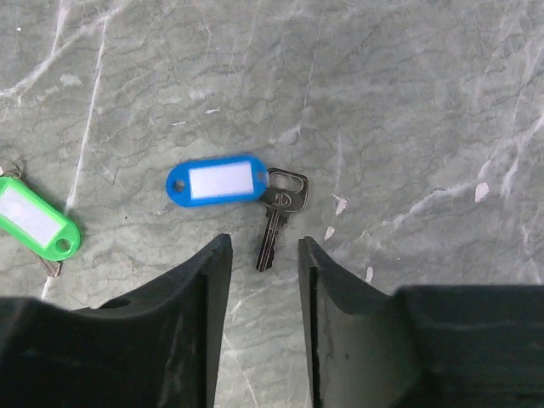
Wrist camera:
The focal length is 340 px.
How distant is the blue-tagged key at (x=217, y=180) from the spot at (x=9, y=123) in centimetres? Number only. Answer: 9.9
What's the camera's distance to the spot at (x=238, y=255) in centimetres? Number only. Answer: 16.9
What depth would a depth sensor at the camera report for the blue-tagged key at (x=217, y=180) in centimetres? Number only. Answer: 15.9
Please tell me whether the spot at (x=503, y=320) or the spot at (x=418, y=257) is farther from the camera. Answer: spot at (x=418, y=257)
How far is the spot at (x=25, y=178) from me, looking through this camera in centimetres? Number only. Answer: 15.6
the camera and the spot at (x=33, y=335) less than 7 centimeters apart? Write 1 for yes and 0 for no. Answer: 1
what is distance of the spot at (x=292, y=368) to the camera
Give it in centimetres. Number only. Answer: 17.8
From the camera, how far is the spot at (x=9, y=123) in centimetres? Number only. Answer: 15.3
